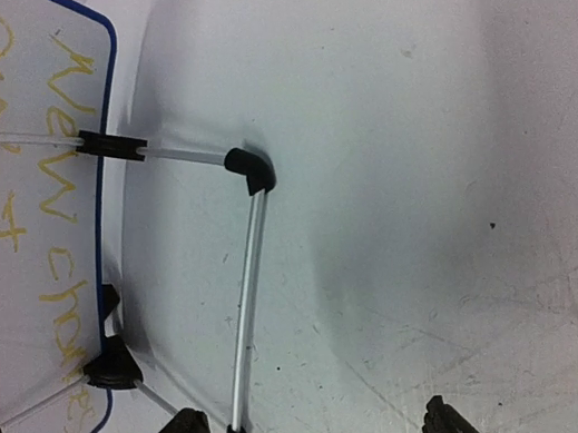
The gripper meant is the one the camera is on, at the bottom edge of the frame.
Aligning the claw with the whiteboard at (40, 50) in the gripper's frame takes 0.14 m left and 0.11 m up.
